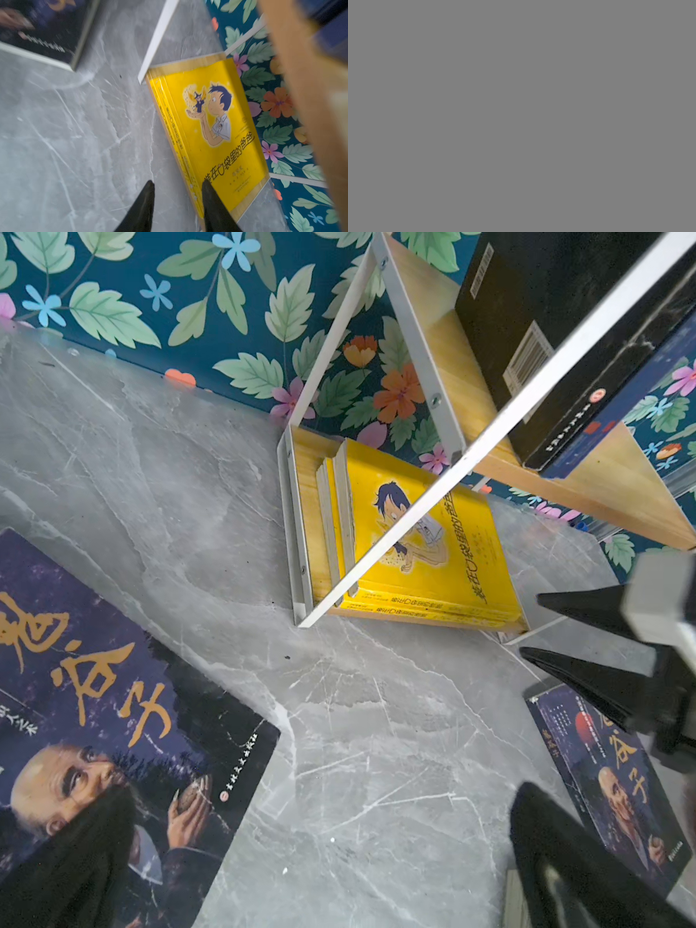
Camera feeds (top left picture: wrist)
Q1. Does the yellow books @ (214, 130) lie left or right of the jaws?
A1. Right

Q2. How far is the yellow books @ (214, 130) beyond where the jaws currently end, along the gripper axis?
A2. Approx. 11.3 centimeters

